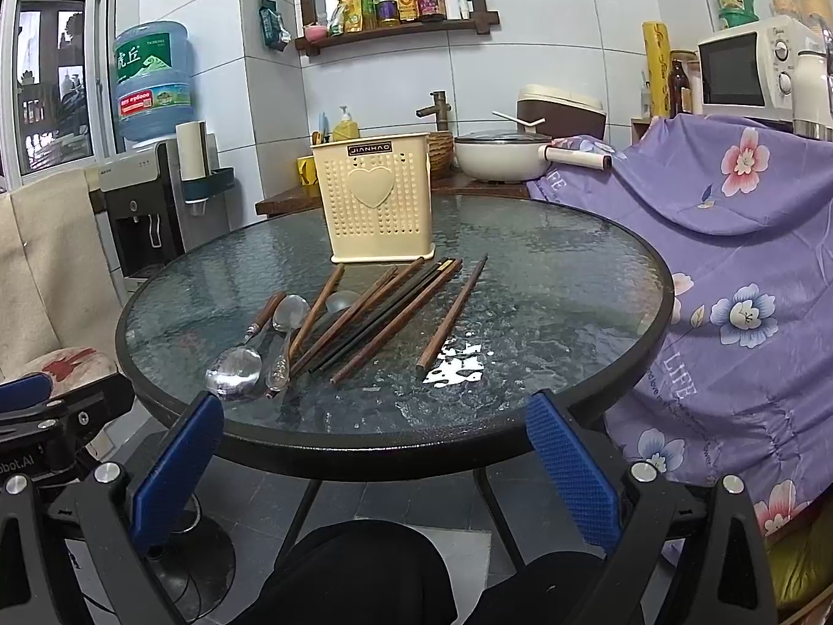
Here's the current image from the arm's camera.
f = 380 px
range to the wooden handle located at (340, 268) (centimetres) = 45.8
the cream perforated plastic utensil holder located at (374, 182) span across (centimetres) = 13.4
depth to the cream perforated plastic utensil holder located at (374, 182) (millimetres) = 439
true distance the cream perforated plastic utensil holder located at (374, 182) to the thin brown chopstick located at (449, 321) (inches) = 8.2
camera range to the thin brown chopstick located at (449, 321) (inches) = 12.2
